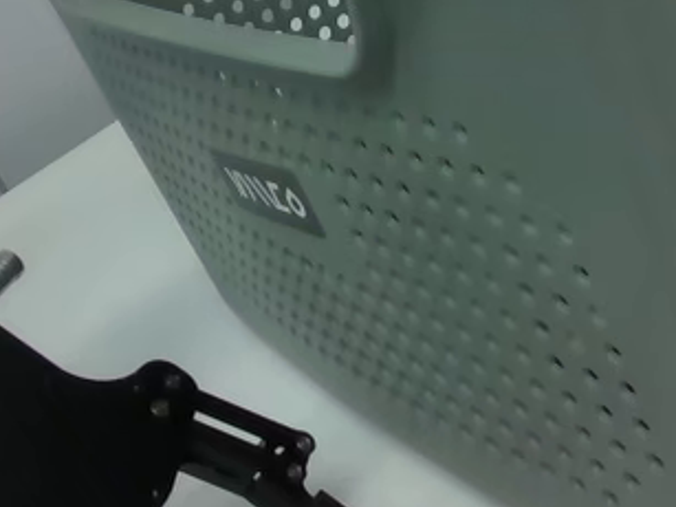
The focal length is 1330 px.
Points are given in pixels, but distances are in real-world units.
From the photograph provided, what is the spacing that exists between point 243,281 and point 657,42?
268mm

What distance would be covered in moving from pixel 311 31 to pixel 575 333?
305mm

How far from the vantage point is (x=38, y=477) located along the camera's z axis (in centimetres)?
31.8

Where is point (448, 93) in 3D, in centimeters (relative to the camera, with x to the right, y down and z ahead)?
(2.2, -3.2, 26.3)

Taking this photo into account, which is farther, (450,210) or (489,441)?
(489,441)

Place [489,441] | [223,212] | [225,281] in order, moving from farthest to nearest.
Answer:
[225,281] → [223,212] → [489,441]

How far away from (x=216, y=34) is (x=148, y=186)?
1.188 feet

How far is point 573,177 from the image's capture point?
252 mm

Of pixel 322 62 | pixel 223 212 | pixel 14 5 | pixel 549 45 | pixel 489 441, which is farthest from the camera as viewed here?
pixel 14 5

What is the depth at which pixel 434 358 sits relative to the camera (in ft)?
1.150

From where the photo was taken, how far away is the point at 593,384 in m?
0.295

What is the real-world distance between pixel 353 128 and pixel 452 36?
0.061 m

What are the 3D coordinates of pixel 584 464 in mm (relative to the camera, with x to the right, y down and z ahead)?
(59, 50, 323)

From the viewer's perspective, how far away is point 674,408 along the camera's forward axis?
10.93 inches

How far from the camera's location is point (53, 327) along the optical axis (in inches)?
23.57

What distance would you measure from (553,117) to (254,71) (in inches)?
4.09

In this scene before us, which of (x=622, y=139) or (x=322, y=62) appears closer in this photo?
(x=622, y=139)

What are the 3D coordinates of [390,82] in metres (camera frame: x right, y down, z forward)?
(0.011, -0.035, 0.276)

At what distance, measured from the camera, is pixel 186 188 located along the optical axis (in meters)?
0.454

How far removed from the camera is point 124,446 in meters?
0.336

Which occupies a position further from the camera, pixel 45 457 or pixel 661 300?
pixel 45 457

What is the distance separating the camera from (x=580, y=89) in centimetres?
23.3

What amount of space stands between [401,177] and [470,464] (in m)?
0.111
